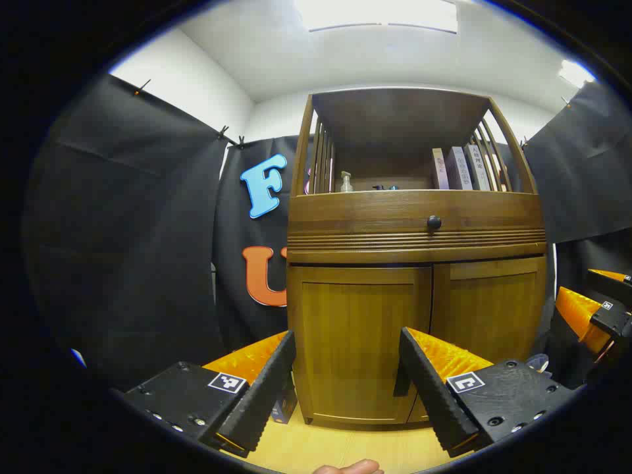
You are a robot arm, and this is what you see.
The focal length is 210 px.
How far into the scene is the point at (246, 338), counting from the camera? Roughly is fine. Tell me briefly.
Around 83 cm.
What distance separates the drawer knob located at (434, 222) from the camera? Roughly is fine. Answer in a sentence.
I'd estimate 31 cm.
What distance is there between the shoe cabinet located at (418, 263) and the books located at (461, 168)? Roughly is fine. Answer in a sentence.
It comes to 43 cm.
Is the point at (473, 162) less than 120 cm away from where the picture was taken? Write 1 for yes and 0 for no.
1
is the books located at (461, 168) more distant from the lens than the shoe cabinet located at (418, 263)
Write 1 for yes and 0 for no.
1
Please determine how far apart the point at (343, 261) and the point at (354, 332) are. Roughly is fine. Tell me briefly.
Around 15 cm, point to point.
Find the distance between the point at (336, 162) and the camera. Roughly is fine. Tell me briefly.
81 cm.
